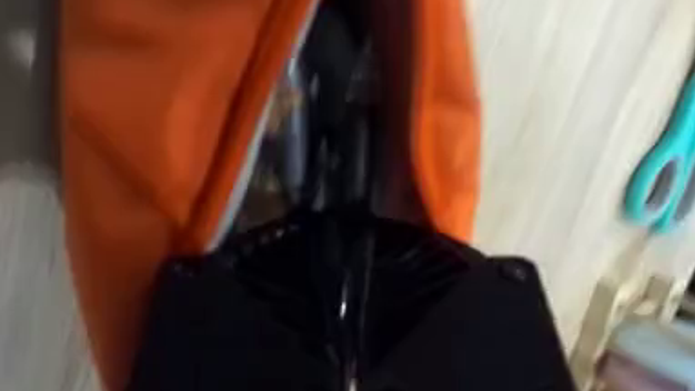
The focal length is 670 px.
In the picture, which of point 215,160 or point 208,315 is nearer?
point 208,315

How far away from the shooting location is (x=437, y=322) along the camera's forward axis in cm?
14.4

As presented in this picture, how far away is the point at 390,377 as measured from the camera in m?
0.130

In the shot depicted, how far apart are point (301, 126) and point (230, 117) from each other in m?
0.043

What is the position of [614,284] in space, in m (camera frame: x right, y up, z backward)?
(0.171, -0.057, -0.431)

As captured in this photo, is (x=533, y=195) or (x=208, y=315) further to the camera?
(x=533, y=195)

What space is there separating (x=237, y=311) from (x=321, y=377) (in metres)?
0.028

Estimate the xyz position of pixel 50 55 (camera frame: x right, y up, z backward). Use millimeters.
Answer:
(-89, 42, -196)

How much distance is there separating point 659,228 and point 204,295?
14.92 inches

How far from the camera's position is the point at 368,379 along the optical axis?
130 mm

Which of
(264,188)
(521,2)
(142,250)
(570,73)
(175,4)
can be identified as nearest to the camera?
(175,4)

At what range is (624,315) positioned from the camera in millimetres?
432

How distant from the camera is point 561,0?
31.5cm

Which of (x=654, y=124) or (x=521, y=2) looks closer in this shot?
(x=521, y=2)

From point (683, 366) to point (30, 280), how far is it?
1.139 feet

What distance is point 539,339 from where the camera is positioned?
139mm

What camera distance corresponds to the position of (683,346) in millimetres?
395

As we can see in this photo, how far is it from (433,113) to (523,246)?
0.723 feet

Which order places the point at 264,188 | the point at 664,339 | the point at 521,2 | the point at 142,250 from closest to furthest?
1. the point at 142,250
2. the point at 264,188
3. the point at 521,2
4. the point at 664,339

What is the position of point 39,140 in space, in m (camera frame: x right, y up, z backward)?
(-0.095, 0.017, -0.204)

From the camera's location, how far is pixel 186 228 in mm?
170

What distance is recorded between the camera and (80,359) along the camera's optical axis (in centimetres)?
24.2

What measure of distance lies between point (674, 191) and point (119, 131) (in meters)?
0.385
